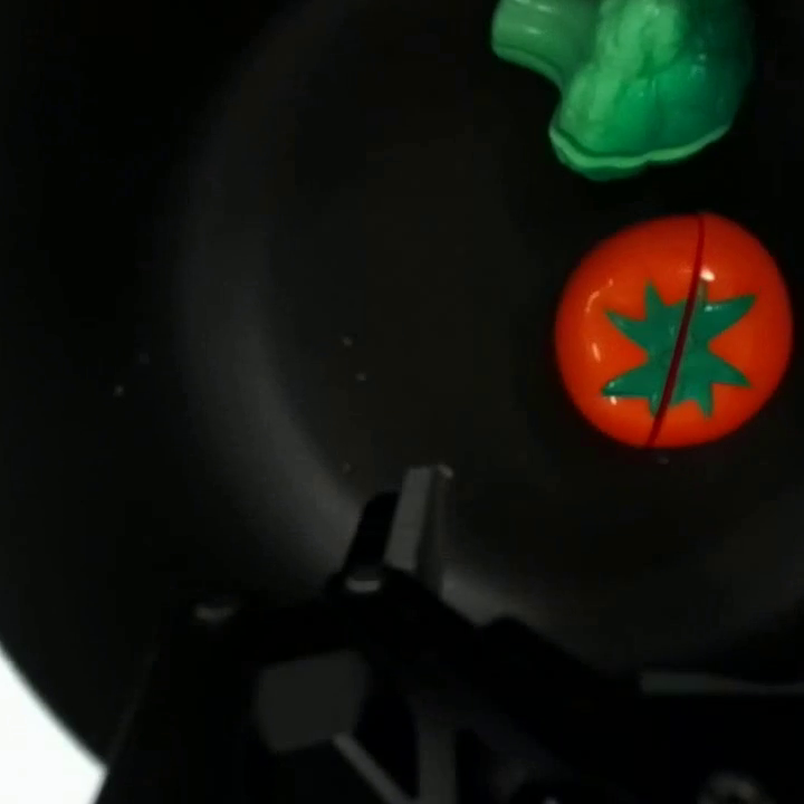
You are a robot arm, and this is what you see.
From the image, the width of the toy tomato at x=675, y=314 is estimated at 56 mm.
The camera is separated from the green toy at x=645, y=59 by 174 mm.
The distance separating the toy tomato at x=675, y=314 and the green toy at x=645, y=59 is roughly 56 mm.
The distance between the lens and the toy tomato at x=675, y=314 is 190 mm.
